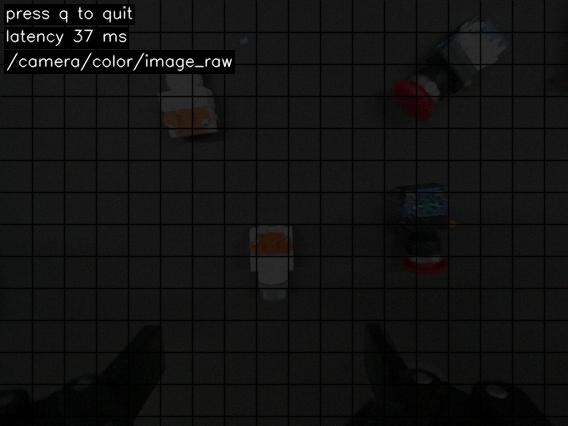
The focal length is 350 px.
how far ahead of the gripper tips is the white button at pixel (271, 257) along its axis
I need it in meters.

0.128 metres

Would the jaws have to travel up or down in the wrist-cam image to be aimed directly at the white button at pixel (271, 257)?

up

